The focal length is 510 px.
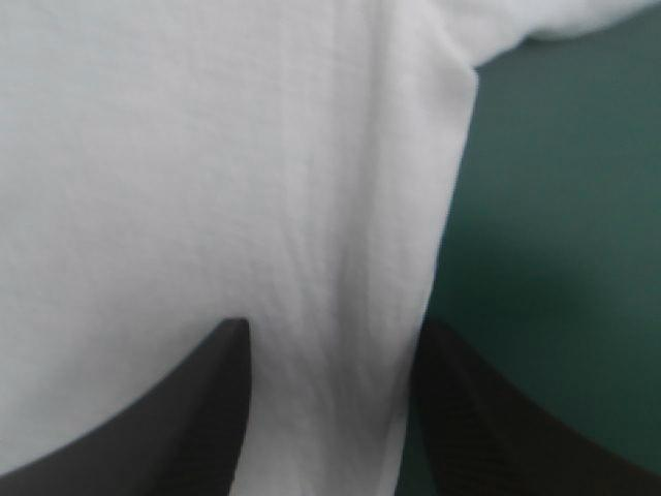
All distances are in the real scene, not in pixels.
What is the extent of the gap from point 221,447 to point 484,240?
0.069 metres

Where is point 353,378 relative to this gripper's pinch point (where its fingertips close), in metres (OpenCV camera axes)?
(0.005, 0.005, 0.002)

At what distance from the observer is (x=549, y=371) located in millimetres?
119

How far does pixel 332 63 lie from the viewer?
10.9 centimetres

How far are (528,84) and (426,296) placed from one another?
50 millimetres

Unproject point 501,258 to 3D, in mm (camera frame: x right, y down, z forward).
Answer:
(39, 8, 115)

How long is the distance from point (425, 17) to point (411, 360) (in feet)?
0.251

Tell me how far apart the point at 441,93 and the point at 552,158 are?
1.07 inches

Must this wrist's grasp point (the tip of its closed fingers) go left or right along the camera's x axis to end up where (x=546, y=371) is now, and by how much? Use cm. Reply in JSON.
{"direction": "right", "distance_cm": 4.9}

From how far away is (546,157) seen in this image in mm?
109

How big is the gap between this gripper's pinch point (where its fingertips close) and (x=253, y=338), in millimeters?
20

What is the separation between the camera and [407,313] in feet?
0.391

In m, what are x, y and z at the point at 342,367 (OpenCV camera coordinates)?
(0.003, 0.035, 0.124)

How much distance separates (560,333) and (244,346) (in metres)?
0.071

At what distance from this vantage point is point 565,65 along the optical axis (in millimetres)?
105

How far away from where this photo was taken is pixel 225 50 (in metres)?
0.110

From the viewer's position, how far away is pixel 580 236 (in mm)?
112

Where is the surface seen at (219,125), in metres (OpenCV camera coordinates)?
(-0.024, -0.022, 0.114)

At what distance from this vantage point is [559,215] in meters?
0.111

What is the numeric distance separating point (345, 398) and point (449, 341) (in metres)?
0.034

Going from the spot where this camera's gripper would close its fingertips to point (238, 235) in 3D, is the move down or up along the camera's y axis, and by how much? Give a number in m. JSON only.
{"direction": "up", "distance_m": 0.030}

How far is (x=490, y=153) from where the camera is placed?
11.0cm
